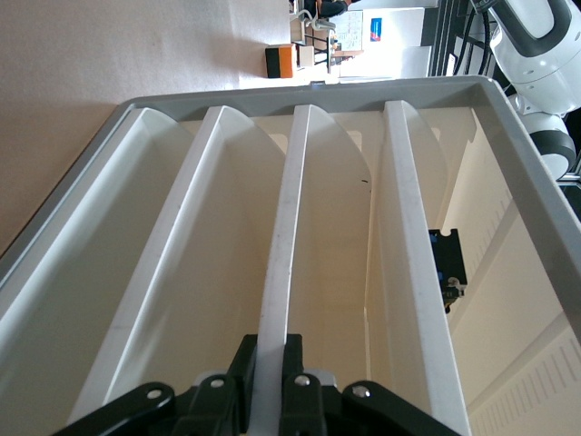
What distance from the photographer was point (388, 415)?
0.098 metres

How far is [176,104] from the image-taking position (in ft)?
0.939

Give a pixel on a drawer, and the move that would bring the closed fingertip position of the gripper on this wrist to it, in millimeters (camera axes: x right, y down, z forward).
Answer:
(277, 273), offset (3, -37, 7)

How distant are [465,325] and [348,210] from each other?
14.2cm

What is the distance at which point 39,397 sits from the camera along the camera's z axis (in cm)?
18.3

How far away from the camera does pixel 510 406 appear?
22.4 cm

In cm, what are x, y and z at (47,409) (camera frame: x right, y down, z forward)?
(-13.1, 10.0, 18.7)

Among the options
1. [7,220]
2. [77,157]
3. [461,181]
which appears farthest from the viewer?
[461,181]

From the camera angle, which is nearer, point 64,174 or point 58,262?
point 58,262

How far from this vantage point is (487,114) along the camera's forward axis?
242mm

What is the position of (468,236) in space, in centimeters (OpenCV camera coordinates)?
(14.3, 1.2, 28.5)

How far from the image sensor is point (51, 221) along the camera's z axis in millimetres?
208

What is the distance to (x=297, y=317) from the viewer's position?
0.252m

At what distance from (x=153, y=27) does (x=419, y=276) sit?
0.345m

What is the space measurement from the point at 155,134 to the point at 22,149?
10.5cm

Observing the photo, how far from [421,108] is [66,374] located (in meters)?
0.298

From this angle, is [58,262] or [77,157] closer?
[58,262]

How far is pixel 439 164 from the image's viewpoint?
300mm
